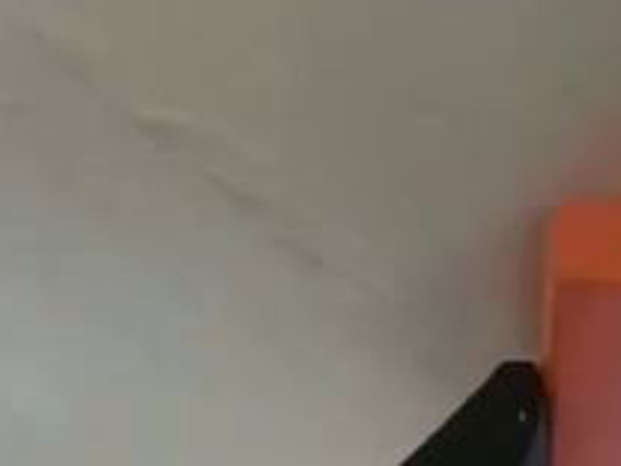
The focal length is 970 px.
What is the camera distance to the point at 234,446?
12.2cm

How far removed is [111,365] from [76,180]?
0.077 feet

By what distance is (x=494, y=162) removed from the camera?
0.097 metres

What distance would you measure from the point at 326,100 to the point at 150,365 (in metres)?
0.040

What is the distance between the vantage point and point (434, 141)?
9.8 centimetres

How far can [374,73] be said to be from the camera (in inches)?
3.76

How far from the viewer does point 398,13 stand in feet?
0.303

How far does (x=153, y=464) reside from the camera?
0.126 m

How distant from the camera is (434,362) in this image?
0.111 metres

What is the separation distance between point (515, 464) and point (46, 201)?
0.057m

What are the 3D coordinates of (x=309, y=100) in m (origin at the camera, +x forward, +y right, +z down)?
(0.098, 0.000, -0.013)

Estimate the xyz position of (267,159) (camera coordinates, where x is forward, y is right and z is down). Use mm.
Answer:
(103, -4, -7)

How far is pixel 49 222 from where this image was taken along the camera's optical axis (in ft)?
0.366

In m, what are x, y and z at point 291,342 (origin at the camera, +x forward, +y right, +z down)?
(0.113, -0.002, 0.012)

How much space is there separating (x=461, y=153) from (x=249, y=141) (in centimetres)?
2.1

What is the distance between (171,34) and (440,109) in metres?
0.026

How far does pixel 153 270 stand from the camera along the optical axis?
11.2 cm

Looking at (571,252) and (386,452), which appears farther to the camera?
(386,452)

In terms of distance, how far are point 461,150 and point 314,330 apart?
28mm
